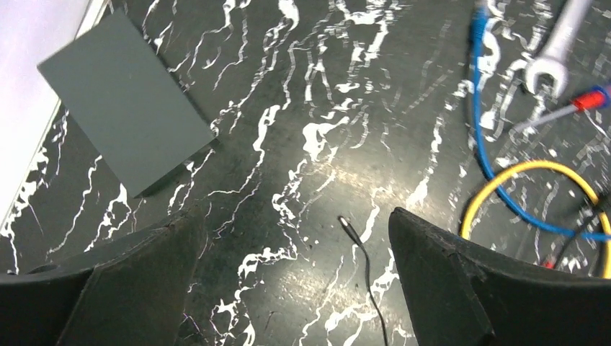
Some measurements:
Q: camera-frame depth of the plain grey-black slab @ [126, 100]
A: The plain grey-black slab @ [126, 100] sits about 301 mm away.
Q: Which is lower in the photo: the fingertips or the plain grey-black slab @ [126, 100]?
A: In the photo, the fingertips appear lower than the plain grey-black slab @ [126, 100].
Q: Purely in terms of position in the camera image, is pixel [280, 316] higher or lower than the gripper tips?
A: In the camera image, pixel [280, 316] appears lower than the gripper tips.
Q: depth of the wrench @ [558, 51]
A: The wrench @ [558, 51] sits about 330 mm away.
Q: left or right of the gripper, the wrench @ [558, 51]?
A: I'm going with right.
